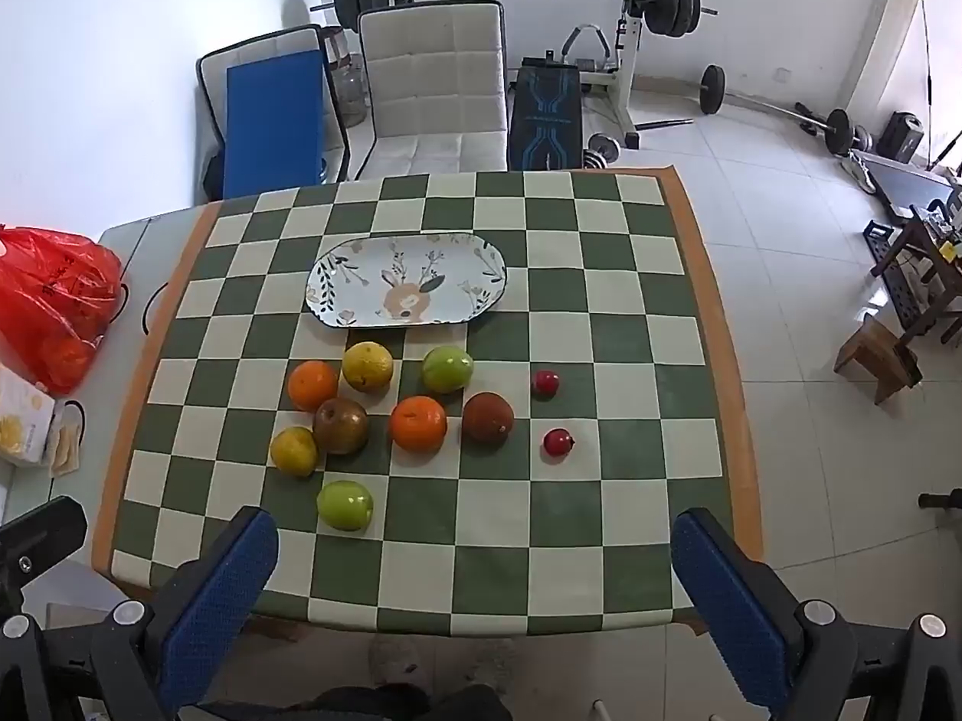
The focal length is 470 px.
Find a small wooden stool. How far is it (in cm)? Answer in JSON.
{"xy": [875, 347], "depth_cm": 111.9}
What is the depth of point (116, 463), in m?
0.53
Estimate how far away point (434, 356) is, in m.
0.53
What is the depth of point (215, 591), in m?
0.08
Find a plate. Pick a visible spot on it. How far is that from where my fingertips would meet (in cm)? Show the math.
Where the fingertips would meet: pixel (477, 504), depth ≈ 12.9 cm
Plate: pixel (440, 278), depth ≈ 62.4 cm
Ahead = object depth - fingertip depth = 62.4 - 12.9 = 49.5 cm
Right of the fingertips ≈ -4.5 cm
Down from the fingertips ≈ -16.6 cm
Distance = √(ahead² + right² + down²) = √(49.5² + (-4.5)² + (-16.6)²) = 52.4 cm
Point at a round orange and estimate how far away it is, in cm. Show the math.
Pixel: (420, 420)
Opposite edges: (389, 424), (446, 424)
Apparent span = 446 - 389 = 57 px
True span ≈ 6.2 cm
Distance = focal length × true span / apparent span = 470 × 6.2 / 57 = 51.1 cm
